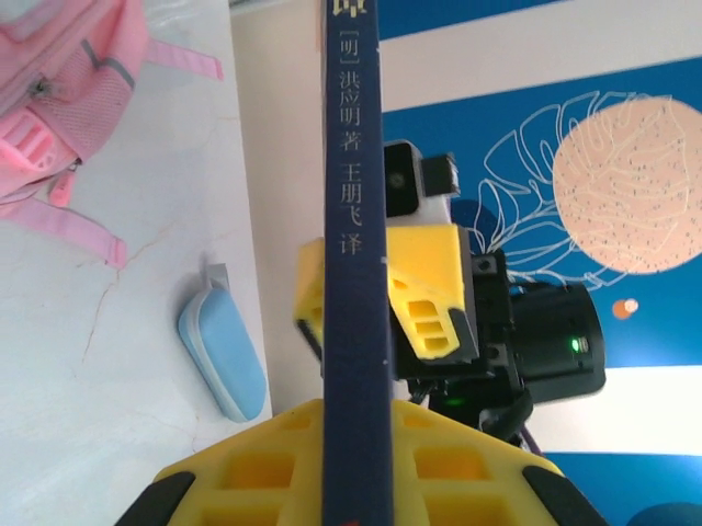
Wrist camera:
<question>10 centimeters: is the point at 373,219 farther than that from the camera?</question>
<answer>no</answer>
